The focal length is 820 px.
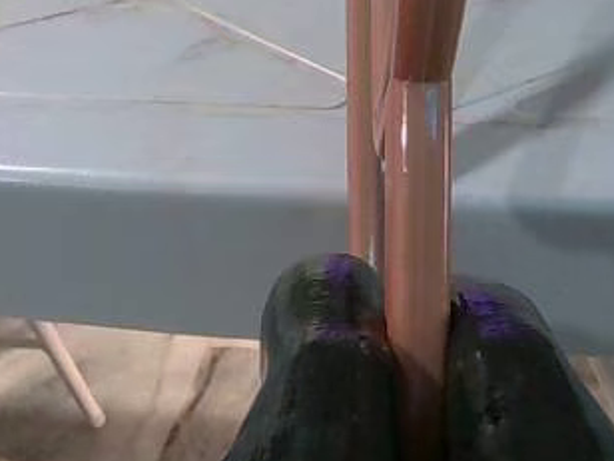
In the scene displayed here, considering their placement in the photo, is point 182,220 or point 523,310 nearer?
point 523,310

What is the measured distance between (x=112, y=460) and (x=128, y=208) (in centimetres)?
95.3

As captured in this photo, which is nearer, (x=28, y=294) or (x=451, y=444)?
(x=451, y=444)

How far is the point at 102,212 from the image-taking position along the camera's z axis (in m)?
0.168

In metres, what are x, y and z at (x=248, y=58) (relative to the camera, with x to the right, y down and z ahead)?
(-0.015, -0.045, 0.214)

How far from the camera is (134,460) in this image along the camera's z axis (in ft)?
3.424

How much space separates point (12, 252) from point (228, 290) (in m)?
0.048

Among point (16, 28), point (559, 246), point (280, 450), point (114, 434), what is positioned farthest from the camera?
point (114, 434)

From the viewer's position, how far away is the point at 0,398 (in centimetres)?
113.9

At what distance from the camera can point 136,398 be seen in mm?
1131

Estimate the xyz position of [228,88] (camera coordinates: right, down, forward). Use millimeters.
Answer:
(-19, -34, 199)

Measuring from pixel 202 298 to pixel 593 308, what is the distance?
8.2 cm

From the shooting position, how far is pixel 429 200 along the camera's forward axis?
0.257 feet

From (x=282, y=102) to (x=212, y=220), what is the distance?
0.139 feet

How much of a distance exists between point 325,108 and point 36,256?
0.238ft

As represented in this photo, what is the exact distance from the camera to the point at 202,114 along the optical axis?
7.39 inches

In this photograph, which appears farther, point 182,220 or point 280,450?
point 182,220

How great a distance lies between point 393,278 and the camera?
0.260 feet

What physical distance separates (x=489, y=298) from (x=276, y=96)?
0.413ft

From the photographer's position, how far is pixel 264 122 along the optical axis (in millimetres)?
185

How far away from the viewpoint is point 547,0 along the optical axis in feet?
0.763

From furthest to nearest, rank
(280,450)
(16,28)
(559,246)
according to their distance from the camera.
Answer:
(16,28), (559,246), (280,450)

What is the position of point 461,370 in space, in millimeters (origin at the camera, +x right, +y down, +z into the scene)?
(14, 12, 70)
